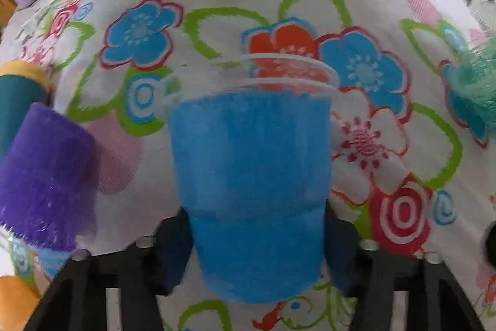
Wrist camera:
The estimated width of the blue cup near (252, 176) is 6 centimetres.
